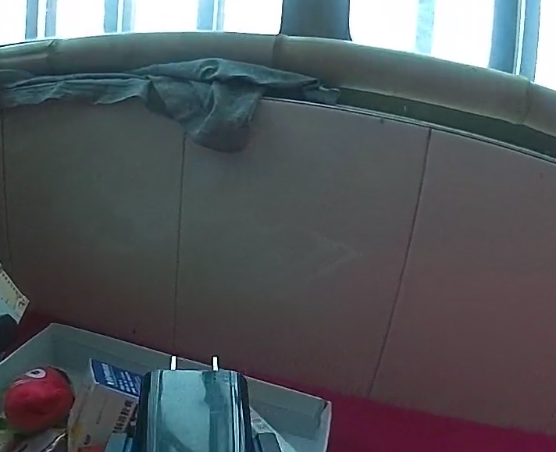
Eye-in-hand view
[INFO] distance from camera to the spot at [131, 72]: 41 centimeters
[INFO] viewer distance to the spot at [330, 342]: 42 centimeters
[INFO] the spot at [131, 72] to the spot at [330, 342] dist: 30 centimeters
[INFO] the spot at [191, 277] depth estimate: 43 centimeters
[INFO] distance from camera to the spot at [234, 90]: 38 centimeters
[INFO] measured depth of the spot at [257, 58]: 39 centimeters
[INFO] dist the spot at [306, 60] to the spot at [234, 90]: 7 centimeters
